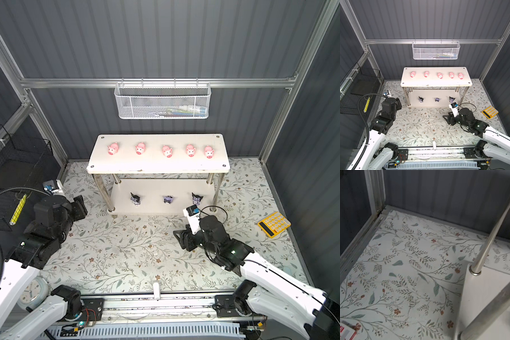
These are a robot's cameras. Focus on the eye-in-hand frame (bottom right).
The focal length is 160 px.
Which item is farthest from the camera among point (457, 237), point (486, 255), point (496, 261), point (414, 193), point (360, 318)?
point (414, 193)

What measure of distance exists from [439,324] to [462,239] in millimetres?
287

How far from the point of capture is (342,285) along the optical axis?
41.2 centimetres

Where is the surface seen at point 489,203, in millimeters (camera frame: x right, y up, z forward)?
(214, 159, 542)

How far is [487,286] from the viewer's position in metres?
0.37

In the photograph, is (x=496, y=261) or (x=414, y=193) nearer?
(x=496, y=261)

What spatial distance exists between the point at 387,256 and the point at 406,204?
249 mm

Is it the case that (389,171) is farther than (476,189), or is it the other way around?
(389,171)

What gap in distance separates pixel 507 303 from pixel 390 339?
27.1 cm

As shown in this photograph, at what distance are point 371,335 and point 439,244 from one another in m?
0.31

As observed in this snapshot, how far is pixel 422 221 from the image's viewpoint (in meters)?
0.59

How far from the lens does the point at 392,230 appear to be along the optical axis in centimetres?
54.7

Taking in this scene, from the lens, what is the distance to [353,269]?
0.44 meters

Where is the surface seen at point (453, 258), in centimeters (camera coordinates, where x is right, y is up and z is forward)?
(8.8, -1.1, 50.0)

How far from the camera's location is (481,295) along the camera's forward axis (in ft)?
1.17

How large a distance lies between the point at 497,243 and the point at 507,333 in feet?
1.05

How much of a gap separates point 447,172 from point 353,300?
1.429ft

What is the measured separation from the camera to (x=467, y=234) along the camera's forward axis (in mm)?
572

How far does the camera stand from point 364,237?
1.770ft

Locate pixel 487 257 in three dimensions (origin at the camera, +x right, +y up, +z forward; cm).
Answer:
(20.2, -0.8, 51.8)

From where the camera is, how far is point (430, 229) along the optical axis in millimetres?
572

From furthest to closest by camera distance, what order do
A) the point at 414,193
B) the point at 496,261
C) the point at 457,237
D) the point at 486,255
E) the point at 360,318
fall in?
the point at 414,193 → the point at 457,237 → the point at 496,261 → the point at 360,318 → the point at 486,255

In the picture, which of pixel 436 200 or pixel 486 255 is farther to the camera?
pixel 436 200
